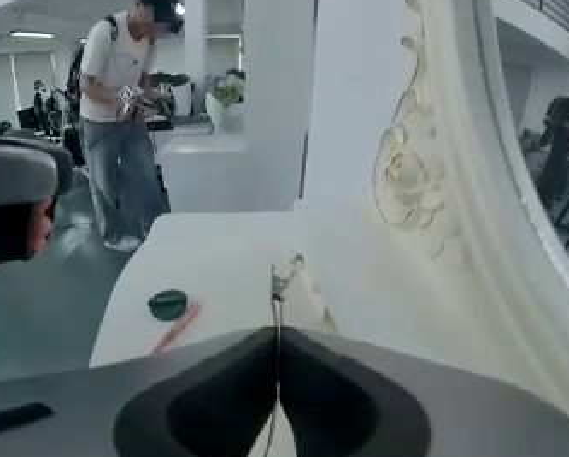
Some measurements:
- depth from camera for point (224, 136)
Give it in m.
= 1.191
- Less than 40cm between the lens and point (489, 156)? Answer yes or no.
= yes
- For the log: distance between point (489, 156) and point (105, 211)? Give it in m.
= 1.867
